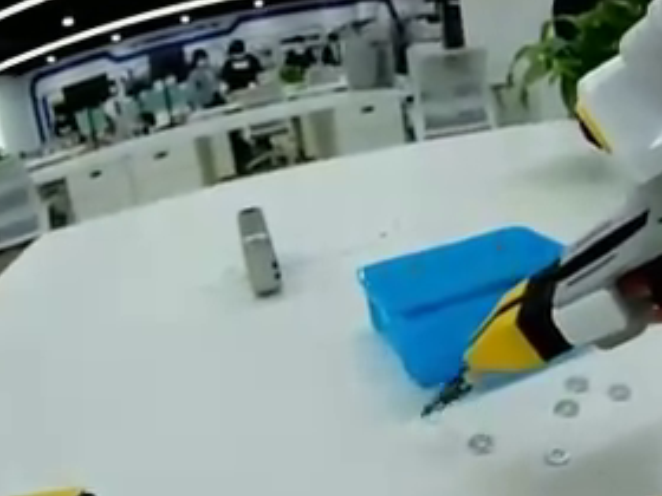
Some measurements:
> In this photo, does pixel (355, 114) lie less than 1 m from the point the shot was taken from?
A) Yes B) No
B
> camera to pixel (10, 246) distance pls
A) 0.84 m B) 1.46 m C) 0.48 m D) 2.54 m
D
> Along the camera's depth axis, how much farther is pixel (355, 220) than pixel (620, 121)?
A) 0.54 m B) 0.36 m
A
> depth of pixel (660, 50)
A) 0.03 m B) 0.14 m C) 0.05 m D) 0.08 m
B
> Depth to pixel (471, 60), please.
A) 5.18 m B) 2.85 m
B
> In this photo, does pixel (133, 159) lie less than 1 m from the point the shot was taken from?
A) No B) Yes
A
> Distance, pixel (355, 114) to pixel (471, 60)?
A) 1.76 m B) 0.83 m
B
